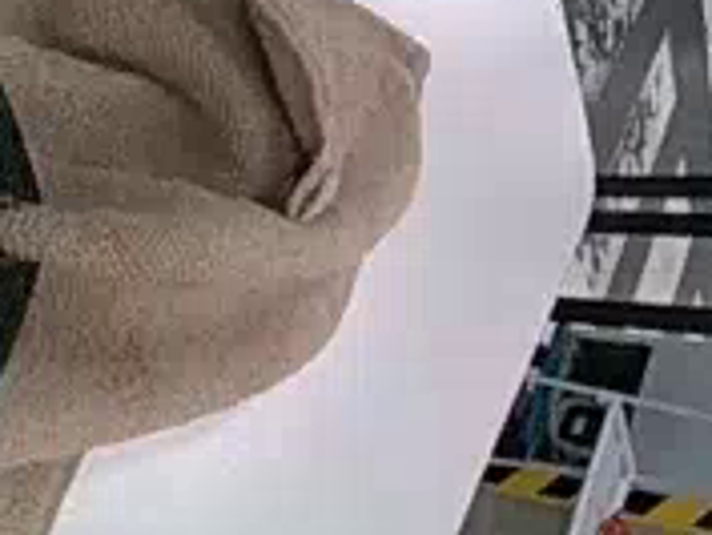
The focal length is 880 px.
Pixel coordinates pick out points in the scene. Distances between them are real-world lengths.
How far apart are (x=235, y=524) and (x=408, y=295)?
141 millimetres

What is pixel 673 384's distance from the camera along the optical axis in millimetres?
2425

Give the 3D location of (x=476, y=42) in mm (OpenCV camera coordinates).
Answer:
(63, -119, 457)

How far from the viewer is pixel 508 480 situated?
2339 mm

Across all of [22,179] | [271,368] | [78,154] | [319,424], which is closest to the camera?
[22,179]

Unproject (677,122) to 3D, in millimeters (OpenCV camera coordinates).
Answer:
(1648, -748, 4498)

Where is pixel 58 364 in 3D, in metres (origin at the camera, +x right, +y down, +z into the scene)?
(-0.072, 0.023, 0.211)

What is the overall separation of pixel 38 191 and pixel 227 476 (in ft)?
0.50

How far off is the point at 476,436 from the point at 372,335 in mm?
129

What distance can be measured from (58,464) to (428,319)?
23.0cm

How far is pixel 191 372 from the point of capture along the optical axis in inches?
9.83

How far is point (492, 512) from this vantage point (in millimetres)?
2288

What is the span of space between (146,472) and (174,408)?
1.48 inches

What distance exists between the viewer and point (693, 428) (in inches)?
90.19

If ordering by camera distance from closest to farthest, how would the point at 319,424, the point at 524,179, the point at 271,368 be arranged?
1. the point at 271,368
2. the point at 319,424
3. the point at 524,179

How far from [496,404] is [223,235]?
31.9 centimetres

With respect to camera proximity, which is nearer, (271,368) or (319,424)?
(271,368)

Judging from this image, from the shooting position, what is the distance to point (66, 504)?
245 millimetres

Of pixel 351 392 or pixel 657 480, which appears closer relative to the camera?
pixel 351 392

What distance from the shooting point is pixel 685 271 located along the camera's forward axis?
4.78 meters

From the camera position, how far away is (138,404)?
23.5 cm

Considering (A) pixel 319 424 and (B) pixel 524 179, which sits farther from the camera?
(B) pixel 524 179

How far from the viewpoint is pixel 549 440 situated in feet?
7.96
